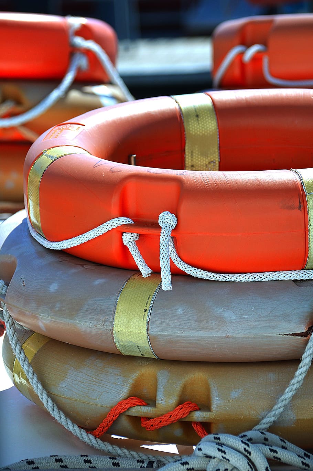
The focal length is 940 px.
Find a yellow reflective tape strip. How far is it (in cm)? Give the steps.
Pixel: (38, 175)
Endpoints: (30, 220), (60, 145)
Span in pixels = √((60 - 30)² + (220 - 145)²) = 81 px
Physical span ≈ 14.5 cm
Distance = focal length × physical span / span in pixels = 940 × 14.5 / 81 = 168.3 cm
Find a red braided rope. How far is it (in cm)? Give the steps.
Pixel: (147, 421)
Endpoints: (87, 432), (199, 422)
Span in pixels = √((199 - 87)² + (432 - 422)²) = 112 px
Physical span ≈ 18.4 cm
Distance = focal length × physical span / span in pixels = 940 × 18.4 / 112 = 154.4 cm
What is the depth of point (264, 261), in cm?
154.2
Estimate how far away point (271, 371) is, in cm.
153.0
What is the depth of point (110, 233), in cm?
157.2
